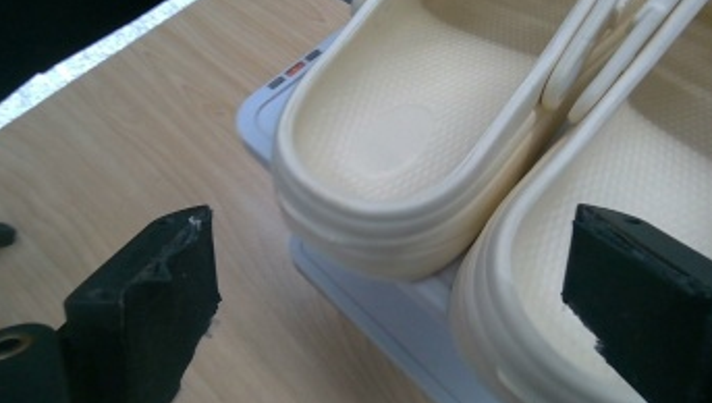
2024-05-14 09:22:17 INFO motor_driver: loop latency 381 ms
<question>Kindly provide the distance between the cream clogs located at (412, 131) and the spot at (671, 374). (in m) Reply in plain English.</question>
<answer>Going straight from the cream clogs located at (412, 131) to the spot at (671, 374) covers 0.121 metres.</answer>
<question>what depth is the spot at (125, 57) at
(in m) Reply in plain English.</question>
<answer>The range from the camera to the spot at (125, 57) is 0.495 metres.</answer>
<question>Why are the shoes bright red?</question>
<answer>The shoes aren't red; they are cream.</answer>
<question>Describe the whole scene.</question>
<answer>Two cream clogs with textured insoles rest side by side on a pale, flat object with rounded corners. Beneath it is a light wood-grain surface, with a dark area beyond its edge at the upper left. The dark jaws of a gripper reach in from the lower left and right.</answer>
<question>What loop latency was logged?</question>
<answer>The logged loop latency was 381 ms.</answer>
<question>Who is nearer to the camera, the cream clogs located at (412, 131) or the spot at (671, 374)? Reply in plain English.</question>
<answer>Comparing the cream clogs located at (412, 131) and the spot at (671, 374), the smaller distance from the camera belongs to the spot at (671, 374).</answer>
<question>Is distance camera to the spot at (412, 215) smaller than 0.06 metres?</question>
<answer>No.</answer>
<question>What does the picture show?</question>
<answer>A pair of cream clogs sits on a pale, flat object on a wood-grain surface, with dark gripper jaws in front.</answer>
